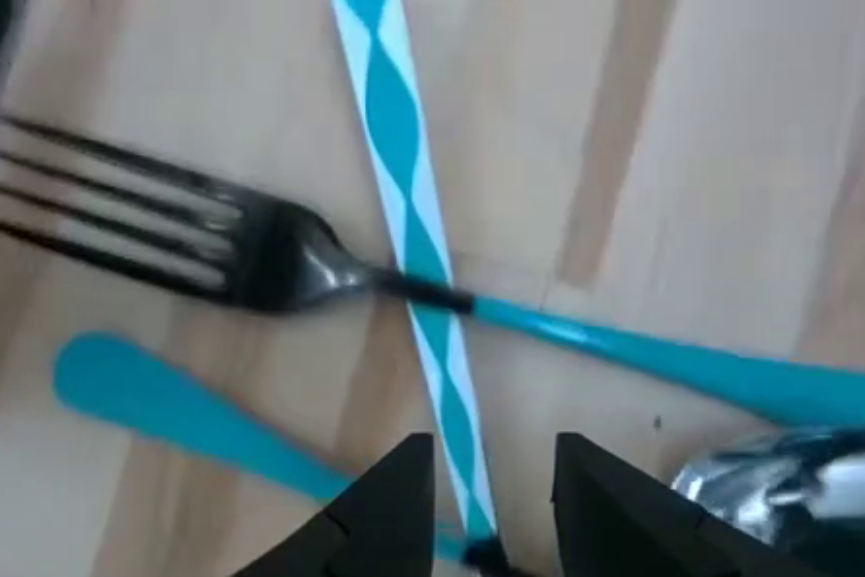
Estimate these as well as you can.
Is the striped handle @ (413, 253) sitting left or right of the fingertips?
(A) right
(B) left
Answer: (B) left
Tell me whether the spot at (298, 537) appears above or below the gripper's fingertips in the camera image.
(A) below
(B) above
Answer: (A) below
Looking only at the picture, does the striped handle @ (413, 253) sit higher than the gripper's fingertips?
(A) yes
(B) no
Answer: (A) yes
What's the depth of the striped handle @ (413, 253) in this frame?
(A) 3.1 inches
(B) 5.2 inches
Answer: (B) 5.2 inches
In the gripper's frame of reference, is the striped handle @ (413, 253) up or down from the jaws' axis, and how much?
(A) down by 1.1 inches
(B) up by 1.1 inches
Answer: (B) up by 1.1 inches
